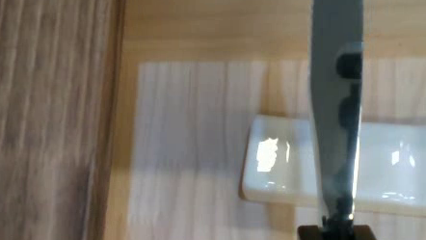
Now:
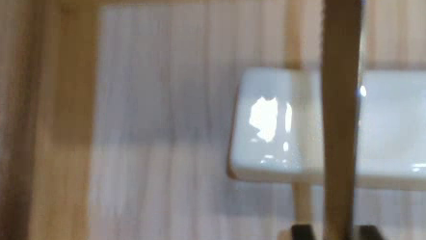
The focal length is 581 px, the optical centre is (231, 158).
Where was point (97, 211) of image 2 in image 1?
[135, 222]
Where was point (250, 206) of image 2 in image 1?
[255, 221]
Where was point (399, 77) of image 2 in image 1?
[371, 127]
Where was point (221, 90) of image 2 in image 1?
[235, 131]
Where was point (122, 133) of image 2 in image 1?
[157, 161]
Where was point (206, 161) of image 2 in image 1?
[223, 185]
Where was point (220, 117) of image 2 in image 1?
[234, 151]
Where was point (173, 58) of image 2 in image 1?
[199, 105]
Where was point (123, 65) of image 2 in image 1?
[159, 108]
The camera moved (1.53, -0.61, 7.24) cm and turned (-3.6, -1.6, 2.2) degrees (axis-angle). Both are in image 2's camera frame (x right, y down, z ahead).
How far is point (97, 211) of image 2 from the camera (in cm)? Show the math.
Same point in image 1: (135, 222)
Lens distortion: small
With the camera's turn undone = (135, 222) rotated by (3.6, 1.6, -2.2) degrees = (154, 188)
Parallax in x = 154 - 97 = 57 px
Pixels from centre = 154 - 231 = -77 px
Depth = (focal length · move right - pixels from centre · move ahead) / parallax = (581 · 1.53 - (-77) · 7.24) / 57 = (888.93 - (-557.48)) / 57 = 1446.41 / 57 = 25.4 cm
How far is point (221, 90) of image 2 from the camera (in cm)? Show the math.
Same point in image 1: (235, 131)
Lens distortion: small
With the camera's turn undone = (235, 131) rotated by (3.6, 1.6, -2.2) degrees = (250, 94)
Parallax in x = 250 - 221 = 29 px
Pixels from centre = 250 - 231 = 19 px
Depth = (focal length · move right - pixels from centre · move ahead) / parallax = (581 · 1.53 - 19 · 7.24) / 29 = (888.93 - 137.56) / 29 = 751.37 / 29 = 25.9 cm
